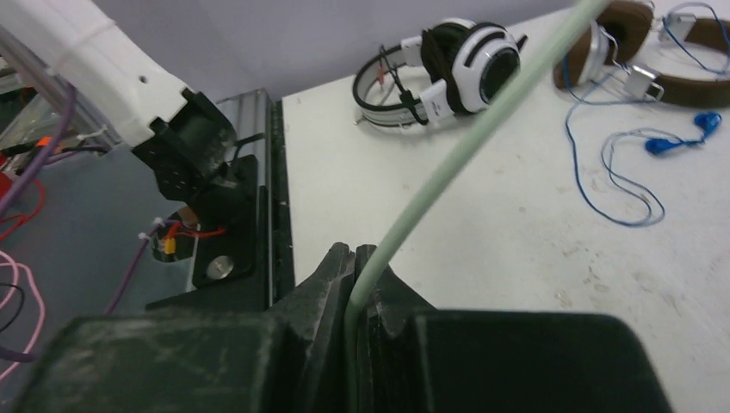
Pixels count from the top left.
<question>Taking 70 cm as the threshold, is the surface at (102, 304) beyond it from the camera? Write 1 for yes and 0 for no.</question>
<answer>0</answer>
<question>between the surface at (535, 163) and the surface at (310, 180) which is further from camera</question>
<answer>The surface at (310, 180).</answer>
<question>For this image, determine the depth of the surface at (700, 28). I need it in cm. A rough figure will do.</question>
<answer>Approximately 46 cm.</answer>
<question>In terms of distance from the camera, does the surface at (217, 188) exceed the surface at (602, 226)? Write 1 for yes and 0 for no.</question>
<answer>1</answer>
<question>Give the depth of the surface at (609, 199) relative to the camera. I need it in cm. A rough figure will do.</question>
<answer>Approximately 36 cm.</answer>
